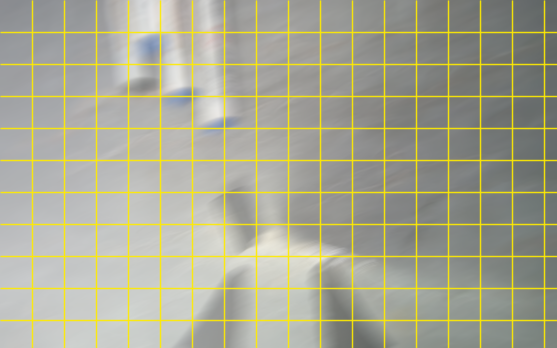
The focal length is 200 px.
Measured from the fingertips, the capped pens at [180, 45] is 128 millimeters away.
